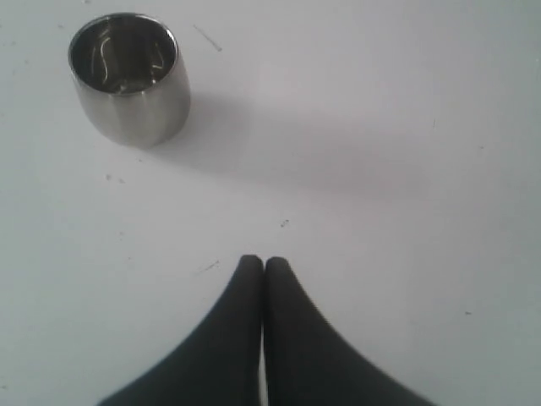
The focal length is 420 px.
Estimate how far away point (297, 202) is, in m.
0.317
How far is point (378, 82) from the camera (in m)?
0.375
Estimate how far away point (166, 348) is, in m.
0.267
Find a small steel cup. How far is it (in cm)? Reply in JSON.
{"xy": [127, 63], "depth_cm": 30.9}
